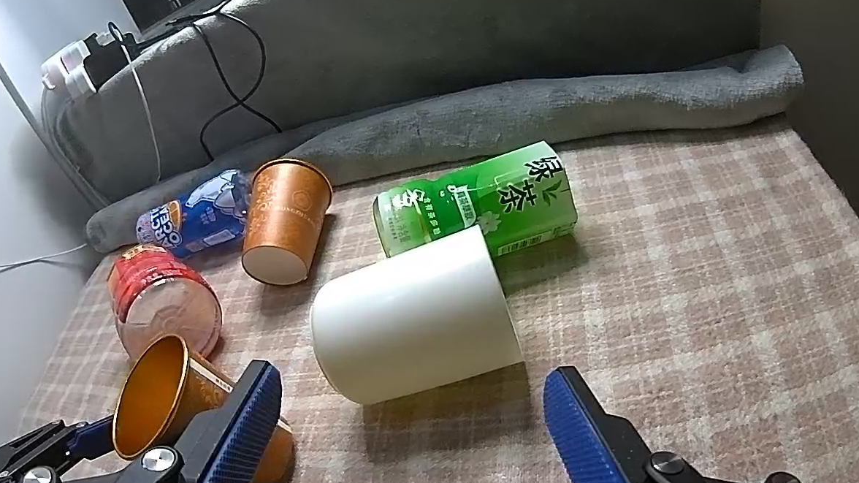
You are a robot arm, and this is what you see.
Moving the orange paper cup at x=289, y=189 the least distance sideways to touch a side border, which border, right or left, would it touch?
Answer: left
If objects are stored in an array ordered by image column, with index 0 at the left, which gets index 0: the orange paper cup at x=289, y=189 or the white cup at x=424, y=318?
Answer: the orange paper cup
